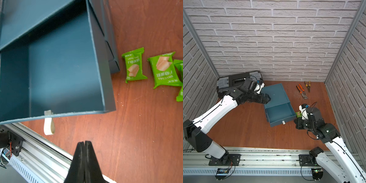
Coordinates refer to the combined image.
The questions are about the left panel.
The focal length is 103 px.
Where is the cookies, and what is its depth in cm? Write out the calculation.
Pixel: (165, 69)
Edges: (161, 54), (167, 85)
Size in the image = sqrt((167 - 161)^2 + (85 - 54)^2) = 32 px
Physical size ≈ 6.7 cm
Depth = focal length * physical size / size in the image = 103 * 6.7 / 32 = 21.6 cm
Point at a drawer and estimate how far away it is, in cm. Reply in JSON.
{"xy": [14, 82], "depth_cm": 19.8}
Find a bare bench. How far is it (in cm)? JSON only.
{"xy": [149, 134], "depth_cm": 23.6}
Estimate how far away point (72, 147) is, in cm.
32.2
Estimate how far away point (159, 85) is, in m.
0.23
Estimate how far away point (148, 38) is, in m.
0.27
